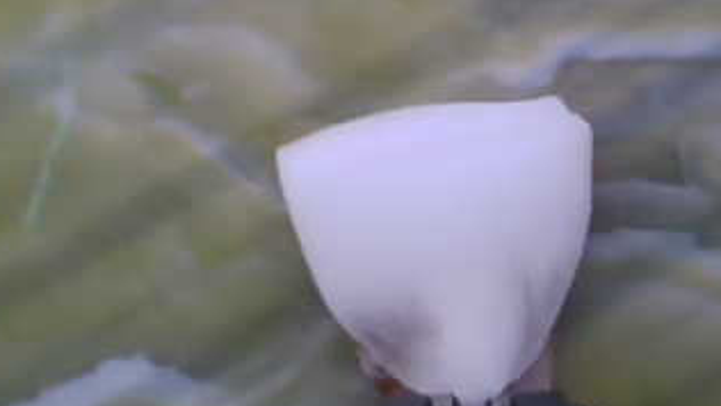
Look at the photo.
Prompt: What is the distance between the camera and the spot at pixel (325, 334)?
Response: 268 millimetres

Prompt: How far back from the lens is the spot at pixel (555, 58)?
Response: 252 millimetres

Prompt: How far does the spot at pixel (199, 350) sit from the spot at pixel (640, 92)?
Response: 128 millimetres

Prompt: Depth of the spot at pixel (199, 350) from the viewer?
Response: 266 millimetres

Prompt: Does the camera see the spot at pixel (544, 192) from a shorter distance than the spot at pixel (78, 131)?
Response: Yes

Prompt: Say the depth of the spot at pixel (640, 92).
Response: 256 millimetres

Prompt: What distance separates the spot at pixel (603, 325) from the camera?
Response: 274 millimetres

